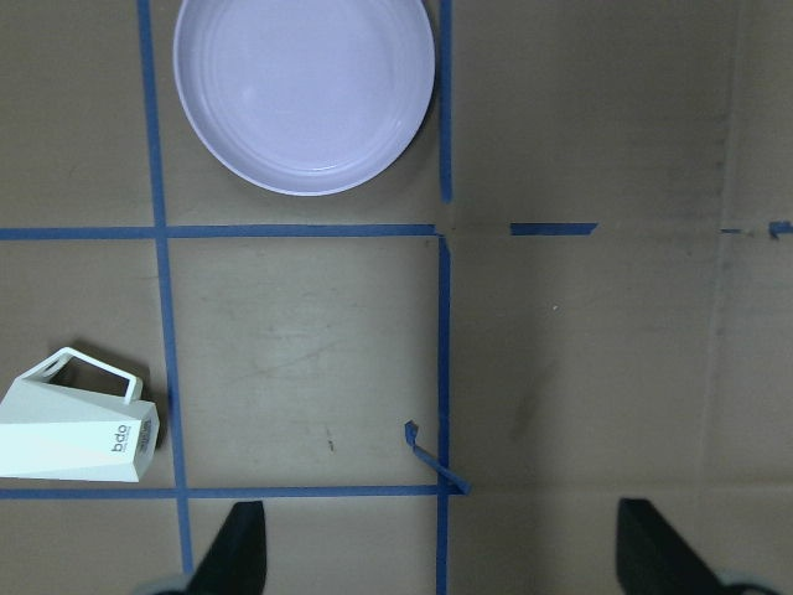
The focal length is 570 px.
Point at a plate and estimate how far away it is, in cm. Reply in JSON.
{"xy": [304, 93], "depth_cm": 46.2}
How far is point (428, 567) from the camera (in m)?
0.544
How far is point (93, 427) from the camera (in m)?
0.448
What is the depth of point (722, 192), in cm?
48.8
